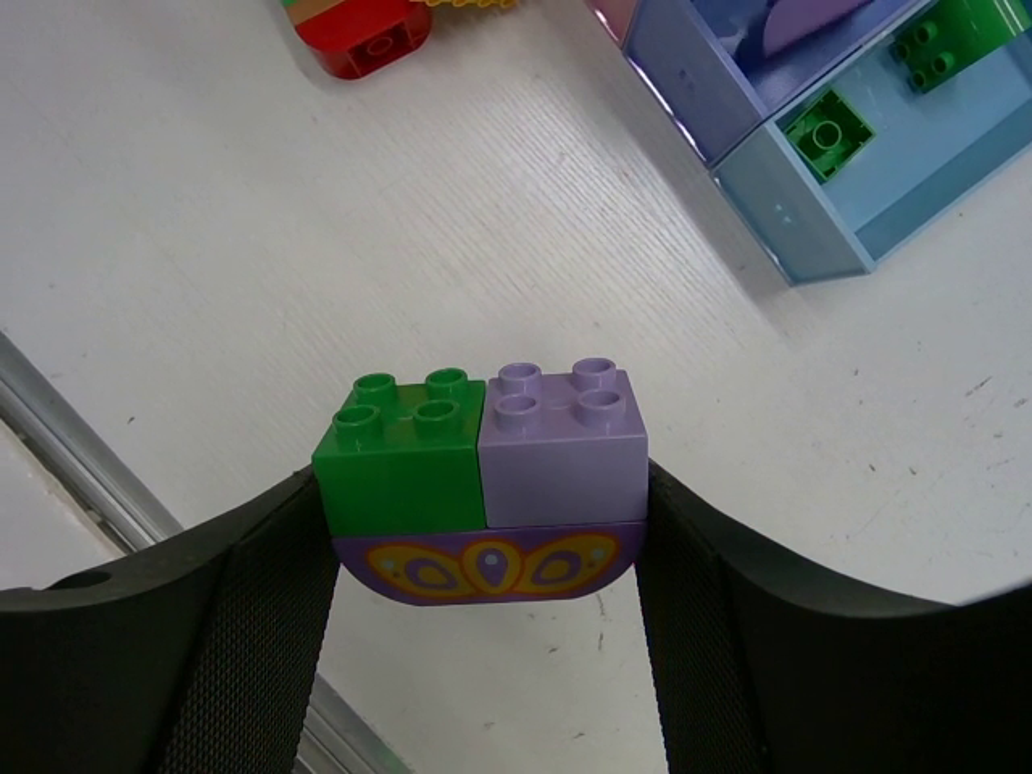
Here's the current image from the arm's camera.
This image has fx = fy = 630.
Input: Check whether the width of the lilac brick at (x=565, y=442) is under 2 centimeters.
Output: No.
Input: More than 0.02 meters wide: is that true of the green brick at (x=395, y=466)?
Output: Yes.
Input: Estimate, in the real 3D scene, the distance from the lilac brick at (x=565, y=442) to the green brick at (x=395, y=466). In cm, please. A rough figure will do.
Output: My estimate is 3 centimeters.
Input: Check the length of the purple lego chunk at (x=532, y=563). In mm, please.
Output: I'd say 58 millimeters.
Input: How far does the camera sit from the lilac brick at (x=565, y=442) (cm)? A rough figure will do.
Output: Its depth is about 12 centimeters.
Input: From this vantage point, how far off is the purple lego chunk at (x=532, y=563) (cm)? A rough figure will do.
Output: About 13 centimeters.
